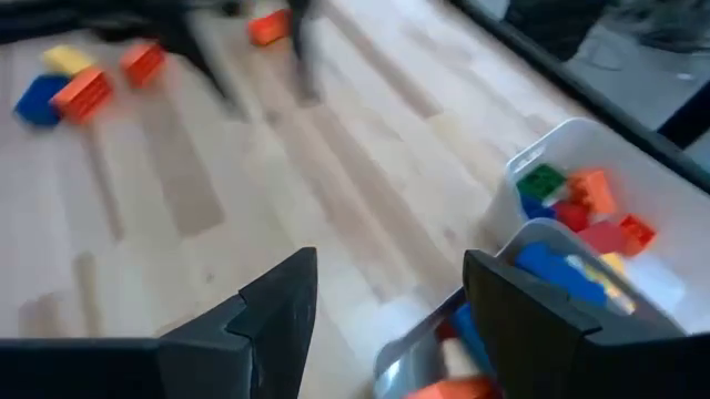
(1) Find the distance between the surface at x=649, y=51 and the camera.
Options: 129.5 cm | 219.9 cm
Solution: 219.9 cm
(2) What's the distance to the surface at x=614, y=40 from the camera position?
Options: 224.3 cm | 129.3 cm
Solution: 224.3 cm
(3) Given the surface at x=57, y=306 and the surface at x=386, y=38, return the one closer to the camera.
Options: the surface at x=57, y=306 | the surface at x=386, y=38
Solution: the surface at x=57, y=306
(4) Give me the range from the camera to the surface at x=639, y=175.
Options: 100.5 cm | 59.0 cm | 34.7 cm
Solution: 34.7 cm
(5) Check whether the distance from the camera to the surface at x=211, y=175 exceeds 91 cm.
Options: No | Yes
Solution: No
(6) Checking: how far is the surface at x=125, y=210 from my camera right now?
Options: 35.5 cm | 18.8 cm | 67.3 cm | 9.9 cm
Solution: 35.5 cm
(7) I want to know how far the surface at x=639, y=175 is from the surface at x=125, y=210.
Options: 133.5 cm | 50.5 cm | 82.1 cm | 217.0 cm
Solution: 50.5 cm
